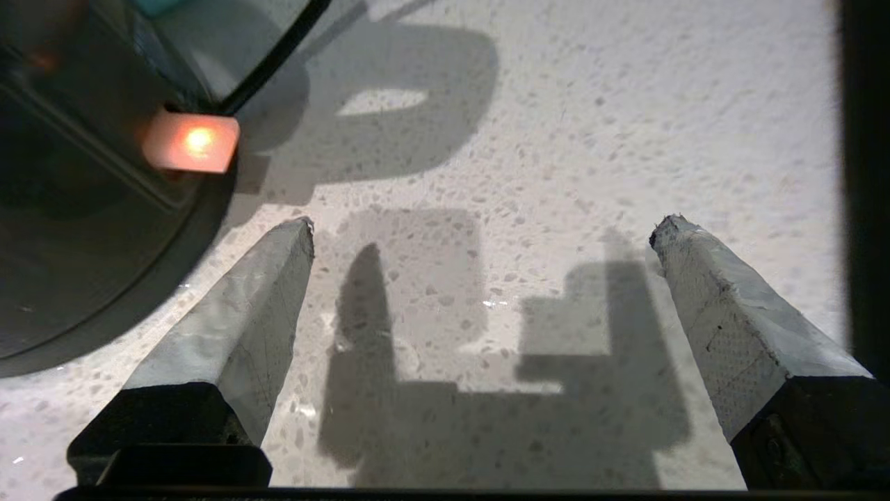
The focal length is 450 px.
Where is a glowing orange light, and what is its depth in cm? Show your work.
Pixel: (191, 143)
Opposite edges: (145, 137), (235, 147)
Apparent size = sqrt((235 - 145)**2 + (147 - 137)**2) = 91 px
Real size ~ 2.6 cm
Distance = focal length * real size / apparent size = 450 * 2.6 / 91 = 12.9 cm
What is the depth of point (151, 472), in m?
0.063
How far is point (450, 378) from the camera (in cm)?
14.3
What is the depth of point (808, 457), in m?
0.069
